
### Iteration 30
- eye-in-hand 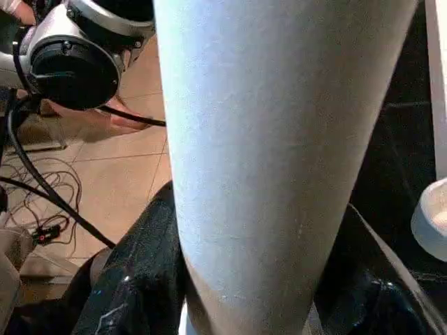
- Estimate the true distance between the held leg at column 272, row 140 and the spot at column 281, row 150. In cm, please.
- Approx. 0.3 centimetres.
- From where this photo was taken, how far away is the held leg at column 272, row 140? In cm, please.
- Approx. 4.9 centimetres.
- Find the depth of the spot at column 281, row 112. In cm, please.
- Approx. 4.7 centimetres.

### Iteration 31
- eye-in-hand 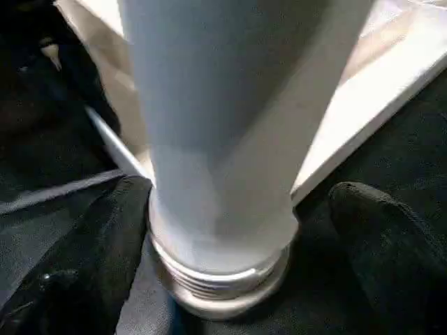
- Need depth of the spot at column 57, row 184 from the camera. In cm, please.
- Approx. 15.4 centimetres.

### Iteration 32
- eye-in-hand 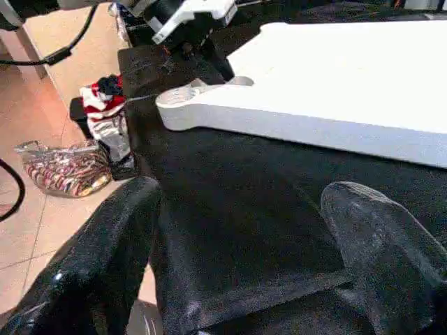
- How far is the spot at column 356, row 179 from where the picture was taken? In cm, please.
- Approx. 24.1 centimetres.
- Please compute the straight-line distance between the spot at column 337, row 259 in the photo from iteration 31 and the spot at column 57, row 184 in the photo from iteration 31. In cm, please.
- Approx. 16.3 centimetres.
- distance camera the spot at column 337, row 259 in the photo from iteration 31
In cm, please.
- Approx. 14.8 centimetres.

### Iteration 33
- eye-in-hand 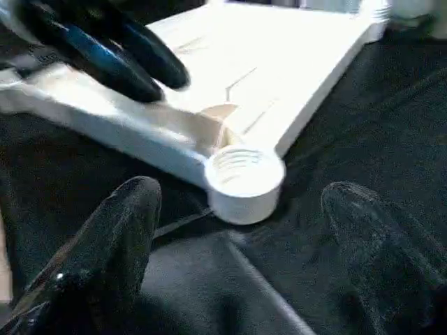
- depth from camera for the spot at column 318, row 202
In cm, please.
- Approx. 22.8 centimetres.
